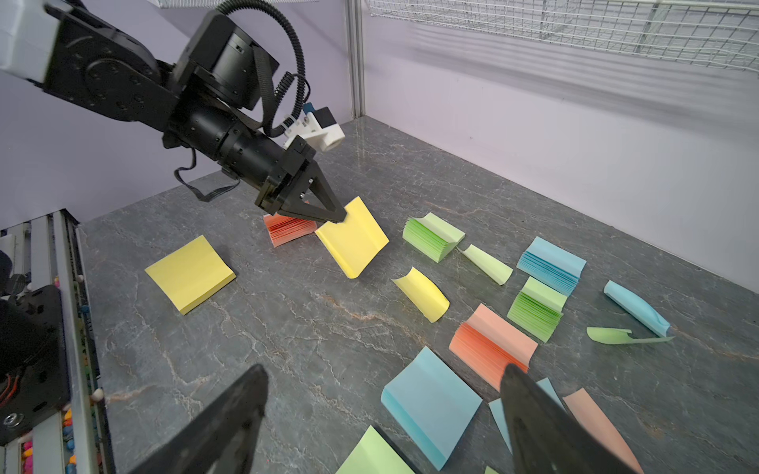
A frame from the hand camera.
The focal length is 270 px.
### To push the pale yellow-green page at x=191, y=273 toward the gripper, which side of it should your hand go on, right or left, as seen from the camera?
left

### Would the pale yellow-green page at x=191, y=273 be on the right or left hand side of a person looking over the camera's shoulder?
left

